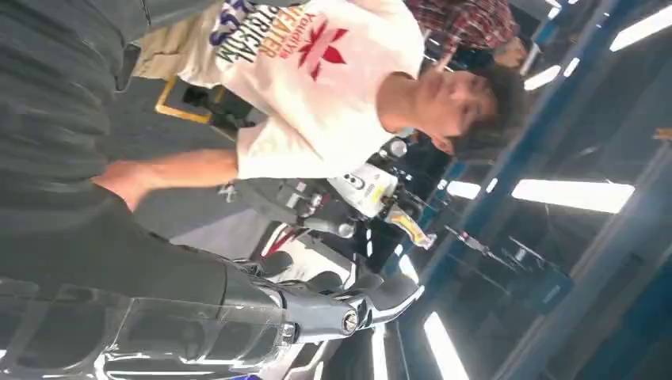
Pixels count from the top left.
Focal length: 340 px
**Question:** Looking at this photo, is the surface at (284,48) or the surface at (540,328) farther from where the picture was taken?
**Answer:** The surface at (540,328) is deeper.

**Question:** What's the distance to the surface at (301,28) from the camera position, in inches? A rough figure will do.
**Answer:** 31 inches.

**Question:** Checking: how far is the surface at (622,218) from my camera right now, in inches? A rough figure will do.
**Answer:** Depth: 80 inches.

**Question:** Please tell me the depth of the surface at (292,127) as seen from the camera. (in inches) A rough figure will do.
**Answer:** It's about 31 inches away.

